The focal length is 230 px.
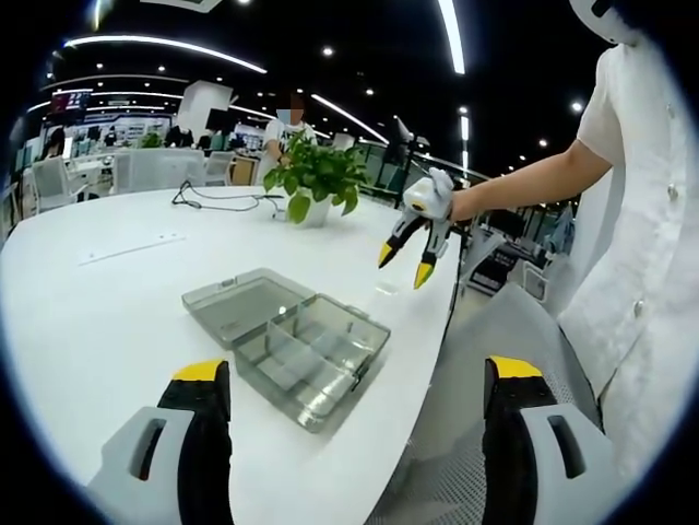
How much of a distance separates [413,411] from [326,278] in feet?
1.010

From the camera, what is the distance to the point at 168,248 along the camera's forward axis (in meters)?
0.365

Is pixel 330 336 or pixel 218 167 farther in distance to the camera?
pixel 218 167

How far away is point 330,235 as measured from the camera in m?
0.731

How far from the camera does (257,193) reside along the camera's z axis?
1.061 metres

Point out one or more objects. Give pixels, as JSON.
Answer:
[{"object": "box", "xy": [311, 350]}]

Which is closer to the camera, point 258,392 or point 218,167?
point 258,392

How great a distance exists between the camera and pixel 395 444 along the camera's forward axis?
0.174 m

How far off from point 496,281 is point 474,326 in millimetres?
2713

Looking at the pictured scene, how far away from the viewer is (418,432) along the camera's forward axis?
19.8 centimetres

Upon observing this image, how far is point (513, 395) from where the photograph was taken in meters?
0.061

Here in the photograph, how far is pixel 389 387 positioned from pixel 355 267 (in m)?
0.338

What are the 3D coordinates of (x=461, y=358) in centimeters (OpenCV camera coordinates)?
(15.7, 14.2, 29.1)

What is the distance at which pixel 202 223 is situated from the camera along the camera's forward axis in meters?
0.534

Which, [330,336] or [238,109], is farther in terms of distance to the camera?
[238,109]

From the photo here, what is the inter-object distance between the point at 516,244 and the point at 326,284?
2.968 metres

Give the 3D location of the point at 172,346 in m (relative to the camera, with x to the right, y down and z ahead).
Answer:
(-0.214, 0.099, 0.193)

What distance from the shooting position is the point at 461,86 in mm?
2669
